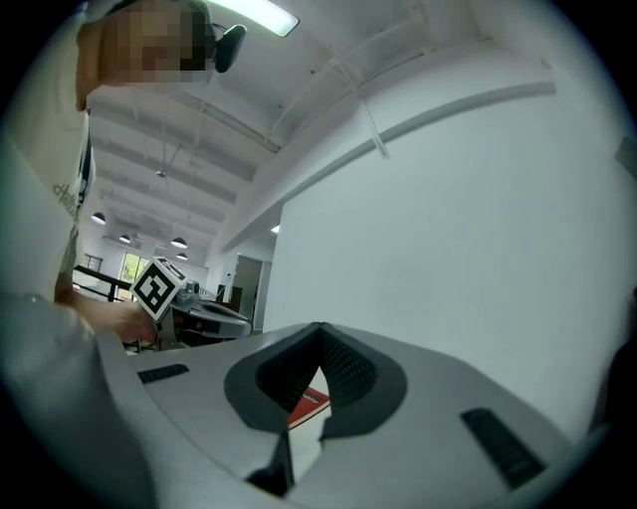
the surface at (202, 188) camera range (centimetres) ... 317
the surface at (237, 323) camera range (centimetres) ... 22
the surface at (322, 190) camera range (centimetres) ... 99
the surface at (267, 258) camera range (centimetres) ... 506
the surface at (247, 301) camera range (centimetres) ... 446
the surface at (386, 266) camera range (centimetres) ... 55
